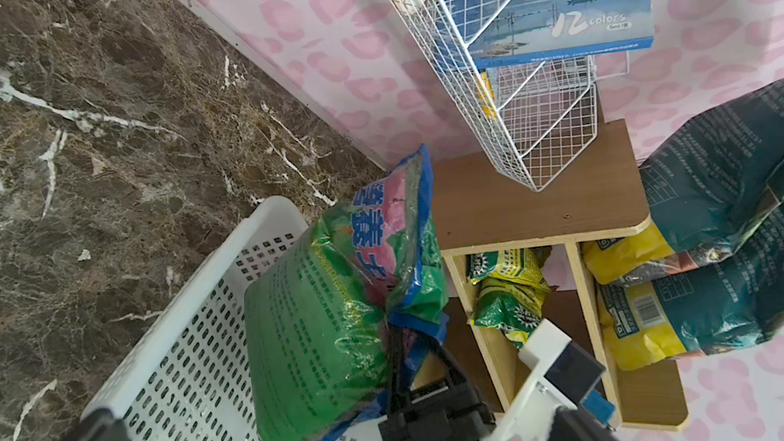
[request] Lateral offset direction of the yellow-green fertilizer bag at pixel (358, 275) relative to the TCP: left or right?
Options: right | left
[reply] right
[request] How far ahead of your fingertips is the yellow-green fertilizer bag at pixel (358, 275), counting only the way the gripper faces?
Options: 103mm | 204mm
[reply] 204mm
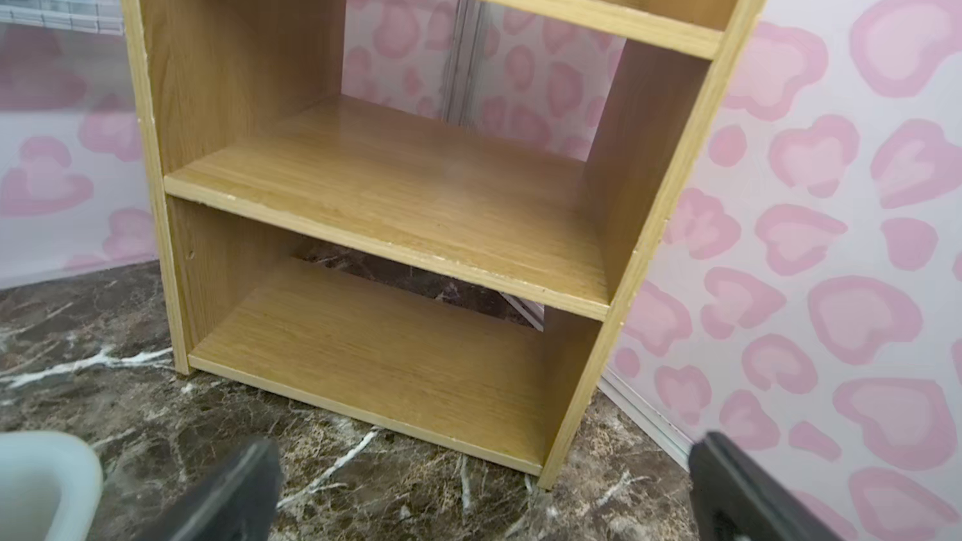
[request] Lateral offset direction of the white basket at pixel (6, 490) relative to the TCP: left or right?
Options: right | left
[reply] left
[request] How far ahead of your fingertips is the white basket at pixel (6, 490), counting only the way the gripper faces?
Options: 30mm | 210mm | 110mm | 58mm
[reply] 58mm
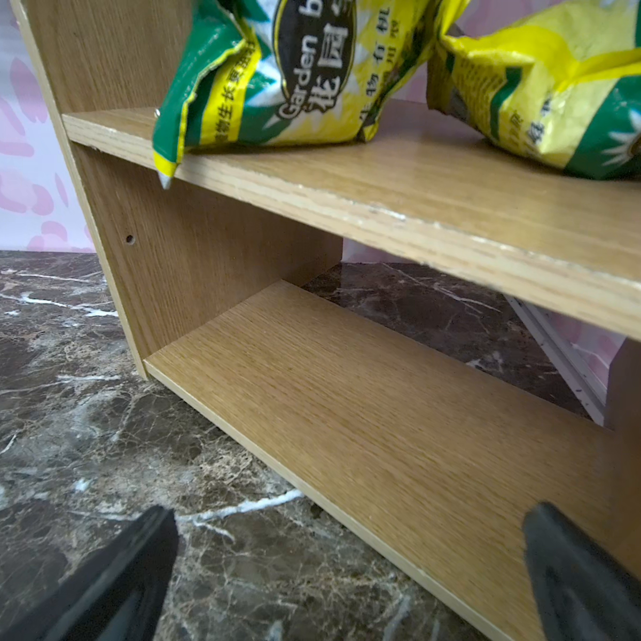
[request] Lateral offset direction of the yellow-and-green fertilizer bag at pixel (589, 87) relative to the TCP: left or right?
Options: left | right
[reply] right
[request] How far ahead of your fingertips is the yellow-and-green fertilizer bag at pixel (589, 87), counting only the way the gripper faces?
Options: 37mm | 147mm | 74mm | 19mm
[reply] 74mm
